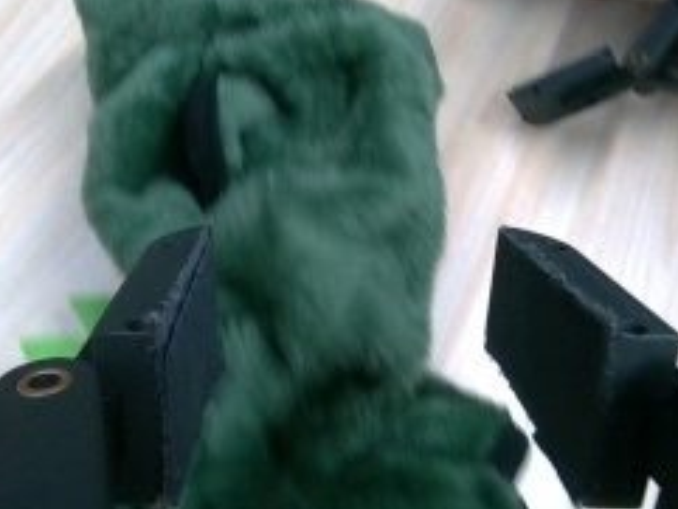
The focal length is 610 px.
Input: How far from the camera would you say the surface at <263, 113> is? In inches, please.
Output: 7.3 inches.
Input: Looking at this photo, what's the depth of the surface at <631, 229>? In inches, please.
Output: 9.7 inches.
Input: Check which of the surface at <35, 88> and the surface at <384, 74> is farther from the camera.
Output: The surface at <35, 88>.
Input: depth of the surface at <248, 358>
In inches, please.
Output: 6.0 inches.
